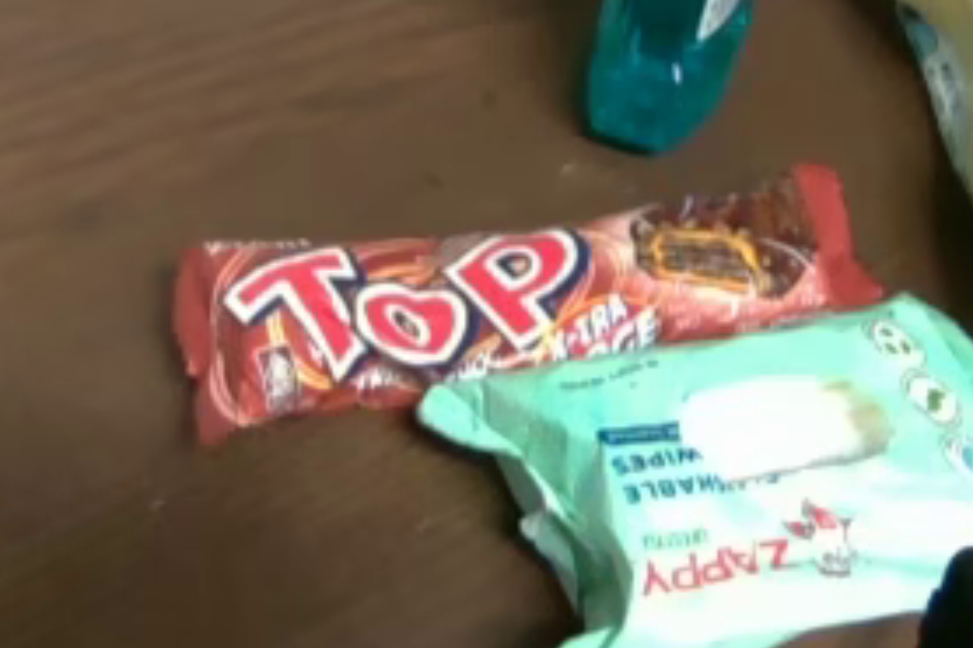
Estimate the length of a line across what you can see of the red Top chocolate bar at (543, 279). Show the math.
Actual span ≈ 16.9 cm
Endpoints: (182, 348), (846, 222)
Span in the image = √((846 - 182)² + (348 - 222)²) = 676 px
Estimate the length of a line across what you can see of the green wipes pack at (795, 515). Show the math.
Actual span ≈ 6.1 cm
Endpoints: (766, 334), (813, 628)
Span in the image = √((813 - 766)² + (628 - 334)²) = 298 px
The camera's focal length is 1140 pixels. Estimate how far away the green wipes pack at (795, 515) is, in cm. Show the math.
Depth = focal length · actual span / span in the image = 1140 · 6.1 / 298 = 23.3 cm
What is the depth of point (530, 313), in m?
0.264
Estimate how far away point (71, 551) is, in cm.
24.3
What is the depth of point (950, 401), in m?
0.235
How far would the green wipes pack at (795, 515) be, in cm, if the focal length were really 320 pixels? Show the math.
Depth = focal length · actual span / span in the image = 320 · 6.1 / 298 = 6.6 cm
